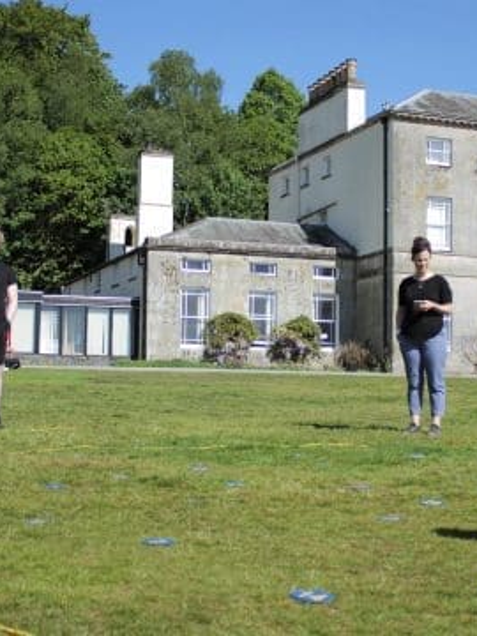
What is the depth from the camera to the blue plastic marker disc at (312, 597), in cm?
450.0
